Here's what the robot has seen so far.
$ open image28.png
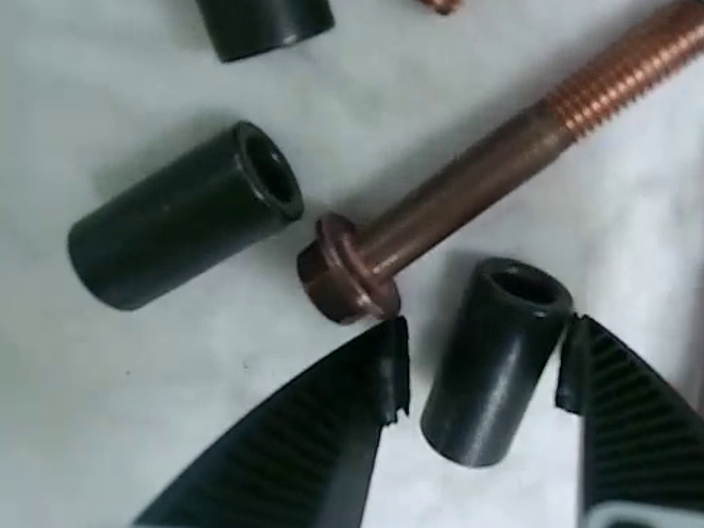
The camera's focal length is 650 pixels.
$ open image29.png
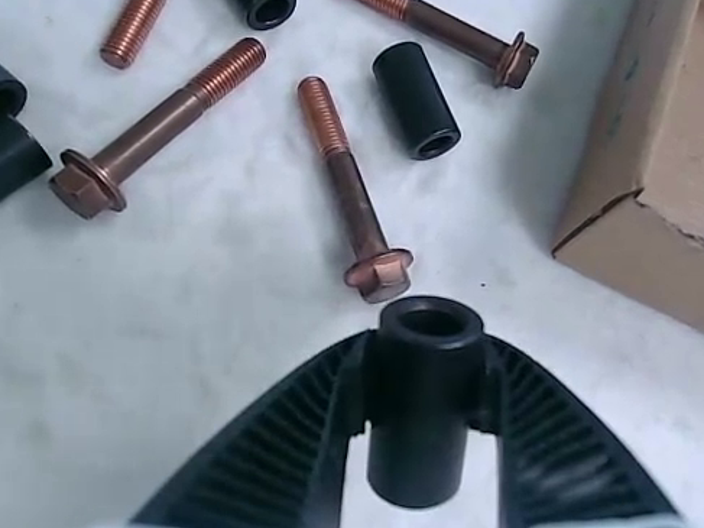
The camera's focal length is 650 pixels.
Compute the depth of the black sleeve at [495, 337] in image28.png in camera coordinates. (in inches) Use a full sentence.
The picture puts the black sleeve at [495, 337] in image28.png at a depth of 4.3 in.

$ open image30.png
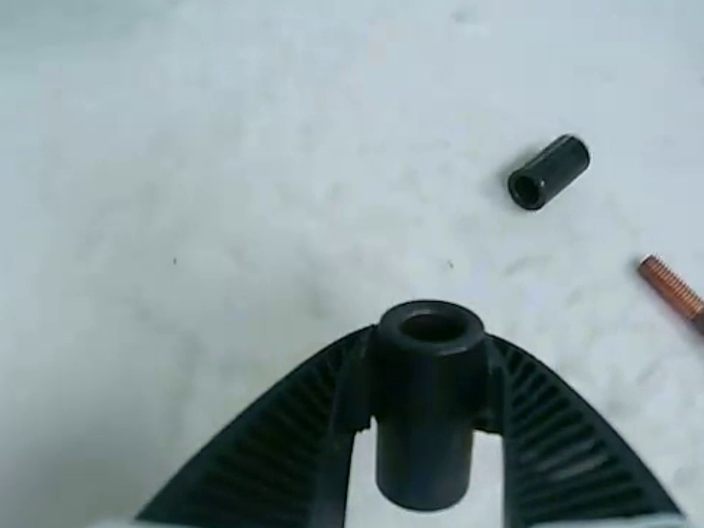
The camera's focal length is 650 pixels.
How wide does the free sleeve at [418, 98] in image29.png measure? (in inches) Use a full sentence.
Edge to edge, the free sleeve at [418, 98] in image29.png spans 0.7 in.

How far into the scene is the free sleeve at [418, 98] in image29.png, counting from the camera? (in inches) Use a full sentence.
The free sleeve at [418, 98] in image29.png sits 8.0 in from the camera.

